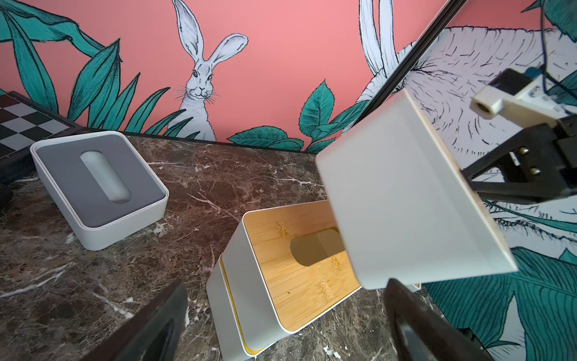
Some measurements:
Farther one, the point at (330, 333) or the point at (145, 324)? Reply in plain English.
It's the point at (330, 333).
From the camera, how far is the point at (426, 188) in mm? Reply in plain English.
It's roughly 135 millimetres from the lens.
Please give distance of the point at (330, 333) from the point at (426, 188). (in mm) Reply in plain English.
approx 390 millimetres
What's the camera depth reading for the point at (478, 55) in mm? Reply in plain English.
It's 604 millimetres away.
